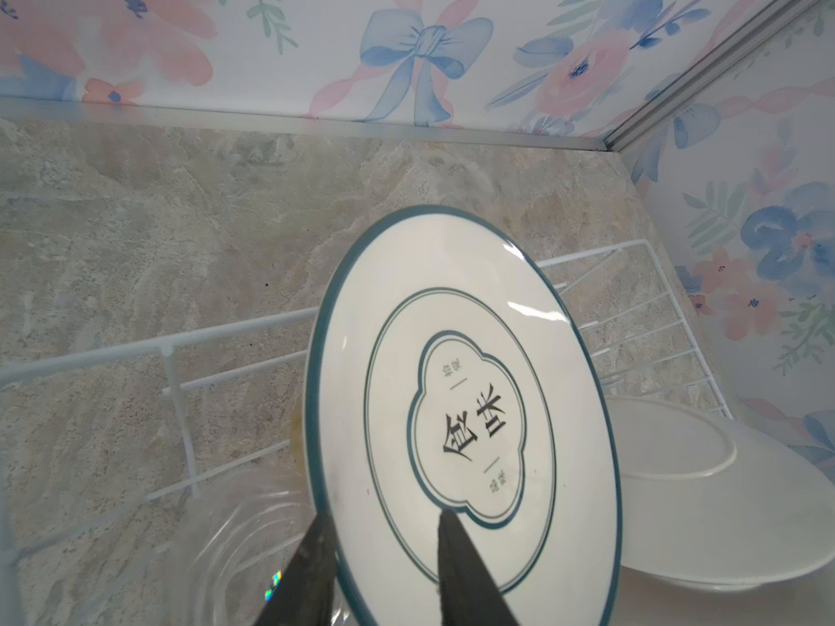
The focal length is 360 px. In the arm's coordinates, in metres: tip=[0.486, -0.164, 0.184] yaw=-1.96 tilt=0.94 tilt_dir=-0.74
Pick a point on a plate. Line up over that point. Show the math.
Plate: pixel (457, 415)
Going straight down, the gripper lands at: (351, 523)
Error right in the picture ≈ 0.061 m
Error up in the picture ≈ 0.038 m
Picture right, in the arm's axes = (cos(yaw), sin(yaw)) = (cos(-1.96), sin(-1.96)) = (-0.379, -0.925)
Picture up, in the arm's axes = (-sin(yaw), cos(yaw)) = (0.925, -0.379)
Move = error right * picture right + error up * picture up = 0.061 * (-0.379, -0.925) + 0.038 * (0.925, -0.379) = (0.012, -0.071) m
Goal = tip + move = (0.486, -0.164) + (0.012, -0.071) = (0.498, -0.235) m
Distance to move = sqrt(0.012^2 + (-0.071)^2) = 0.072 m
Lined up before moving (within 0.02 m)? 0.072 >= 0.02, so no
